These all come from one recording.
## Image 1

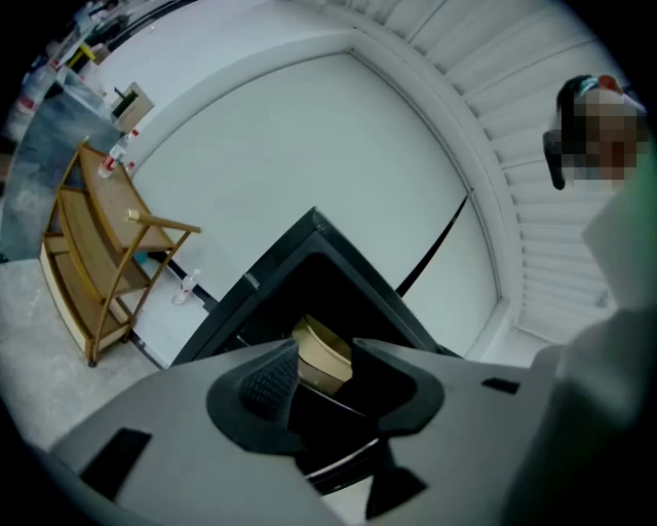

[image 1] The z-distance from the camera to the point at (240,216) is 71.3 cm.
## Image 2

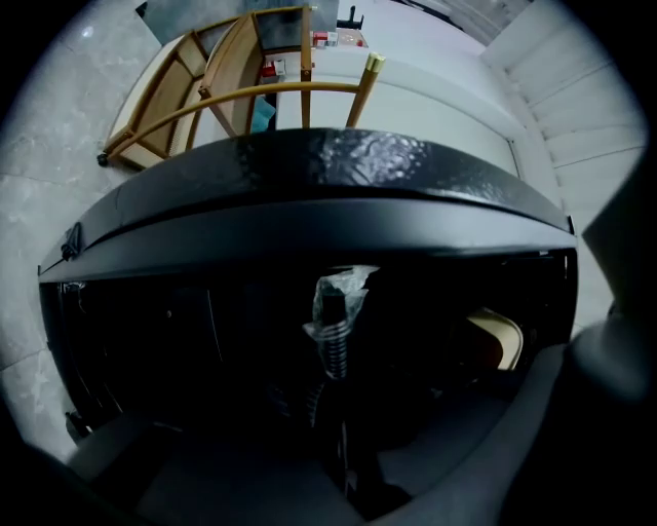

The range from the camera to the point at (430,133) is 68.3 cm.
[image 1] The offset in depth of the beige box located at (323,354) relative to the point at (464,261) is -94.3 cm.
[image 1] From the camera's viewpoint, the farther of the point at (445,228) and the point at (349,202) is the point at (445,228).
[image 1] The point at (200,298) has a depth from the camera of 76.6 cm.
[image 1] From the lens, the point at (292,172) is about 75.4 cm away.
